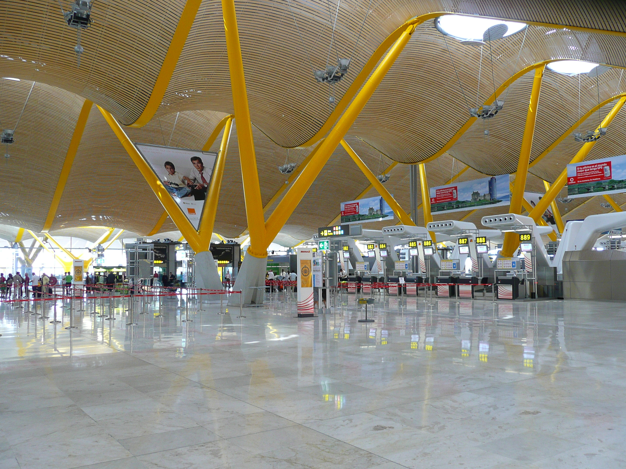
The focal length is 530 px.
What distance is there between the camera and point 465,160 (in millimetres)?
36061

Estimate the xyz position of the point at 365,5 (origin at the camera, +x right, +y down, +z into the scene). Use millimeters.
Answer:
(1829, -8043, 18569)

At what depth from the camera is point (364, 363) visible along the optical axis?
8287 mm

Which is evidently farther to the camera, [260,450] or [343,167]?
[343,167]

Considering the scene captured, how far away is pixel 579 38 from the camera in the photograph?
19.9 m

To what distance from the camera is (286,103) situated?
23.5 metres

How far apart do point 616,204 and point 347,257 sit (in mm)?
34546

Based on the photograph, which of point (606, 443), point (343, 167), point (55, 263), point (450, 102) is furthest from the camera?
point (55, 263)

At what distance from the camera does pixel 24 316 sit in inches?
720

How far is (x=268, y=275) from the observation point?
38279mm

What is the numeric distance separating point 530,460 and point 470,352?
5371mm

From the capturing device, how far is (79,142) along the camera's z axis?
30.8m

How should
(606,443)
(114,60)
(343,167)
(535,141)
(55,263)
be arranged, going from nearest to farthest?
(606,443) → (114,60) → (535,141) → (343,167) → (55,263)

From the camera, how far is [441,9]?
17.8 meters

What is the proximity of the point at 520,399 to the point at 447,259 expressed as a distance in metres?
24.9

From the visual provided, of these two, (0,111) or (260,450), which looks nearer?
(260,450)

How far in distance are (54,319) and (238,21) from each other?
11.5 metres

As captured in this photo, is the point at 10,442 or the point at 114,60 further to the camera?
the point at 114,60

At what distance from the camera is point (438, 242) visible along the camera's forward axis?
134ft

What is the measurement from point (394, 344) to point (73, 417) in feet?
20.9

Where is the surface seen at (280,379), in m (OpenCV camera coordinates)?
(-0.44, 1.97, 7.23)

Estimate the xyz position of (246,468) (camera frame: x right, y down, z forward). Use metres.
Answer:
(-0.50, 1.77, 4.04)

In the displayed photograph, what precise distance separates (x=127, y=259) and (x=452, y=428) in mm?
29782
